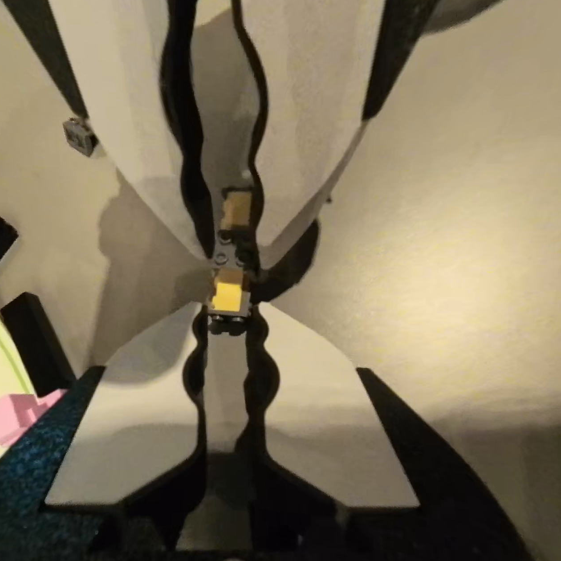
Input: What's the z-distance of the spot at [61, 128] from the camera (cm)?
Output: 18.7 centimetres.
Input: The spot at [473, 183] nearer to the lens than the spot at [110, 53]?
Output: No.
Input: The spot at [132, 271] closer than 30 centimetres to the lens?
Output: Yes.
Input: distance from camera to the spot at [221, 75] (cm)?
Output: 18.6 centimetres.
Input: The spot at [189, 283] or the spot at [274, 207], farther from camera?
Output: The spot at [189, 283].
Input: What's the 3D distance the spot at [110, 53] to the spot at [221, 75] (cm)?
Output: 11.2 centimetres.
